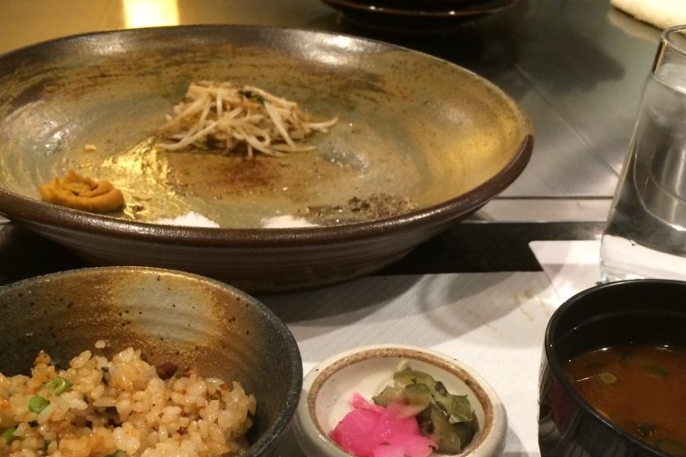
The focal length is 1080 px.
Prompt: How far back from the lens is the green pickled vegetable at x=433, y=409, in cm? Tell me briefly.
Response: Looks like 36.7 centimeters.

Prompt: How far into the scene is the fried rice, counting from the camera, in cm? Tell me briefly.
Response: Maybe 33.8 centimeters.

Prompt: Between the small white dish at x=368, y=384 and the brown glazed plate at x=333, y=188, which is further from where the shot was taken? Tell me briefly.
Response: I'd go with the brown glazed plate.

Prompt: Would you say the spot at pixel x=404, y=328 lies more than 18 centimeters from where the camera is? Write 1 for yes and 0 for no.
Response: 1

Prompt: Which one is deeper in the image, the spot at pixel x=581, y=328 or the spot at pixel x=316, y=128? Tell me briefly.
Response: The spot at pixel x=316, y=128 is the more distant one.

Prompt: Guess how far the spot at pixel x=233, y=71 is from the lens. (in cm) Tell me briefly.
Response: It's about 60.4 centimeters away.

